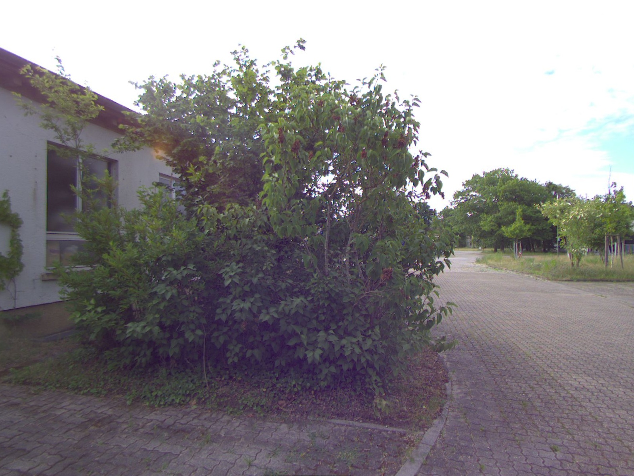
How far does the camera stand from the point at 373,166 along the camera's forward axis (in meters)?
3.31

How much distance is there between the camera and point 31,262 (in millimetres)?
6381

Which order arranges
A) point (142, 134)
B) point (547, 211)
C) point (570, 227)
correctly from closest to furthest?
point (142, 134), point (570, 227), point (547, 211)

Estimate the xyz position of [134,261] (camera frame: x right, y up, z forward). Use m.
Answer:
(-2.16, -0.27, 4.57)

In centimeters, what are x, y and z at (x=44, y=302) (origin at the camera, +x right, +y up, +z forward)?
(-468, -106, 661)

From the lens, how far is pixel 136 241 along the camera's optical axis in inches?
158

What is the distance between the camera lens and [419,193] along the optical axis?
3.12 meters

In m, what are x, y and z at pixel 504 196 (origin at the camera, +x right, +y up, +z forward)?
(36.44, 7.79, 76.82)

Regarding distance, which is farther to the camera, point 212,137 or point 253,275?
point 212,137

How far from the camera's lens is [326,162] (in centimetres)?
357

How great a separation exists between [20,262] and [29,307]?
0.74 metres

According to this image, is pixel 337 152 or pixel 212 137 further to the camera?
pixel 212 137

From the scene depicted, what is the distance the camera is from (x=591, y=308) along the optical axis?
34.3ft

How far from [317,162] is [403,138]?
776 mm

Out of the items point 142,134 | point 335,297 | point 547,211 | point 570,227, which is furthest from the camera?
point 547,211

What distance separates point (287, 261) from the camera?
4525 mm

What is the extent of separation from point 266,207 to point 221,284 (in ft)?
3.17

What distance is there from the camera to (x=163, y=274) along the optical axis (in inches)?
149

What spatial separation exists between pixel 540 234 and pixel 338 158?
78488 millimetres

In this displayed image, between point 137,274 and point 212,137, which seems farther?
point 212,137

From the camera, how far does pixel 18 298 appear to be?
243 inches

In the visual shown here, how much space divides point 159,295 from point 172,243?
500mm

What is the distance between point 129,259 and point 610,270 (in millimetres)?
22094
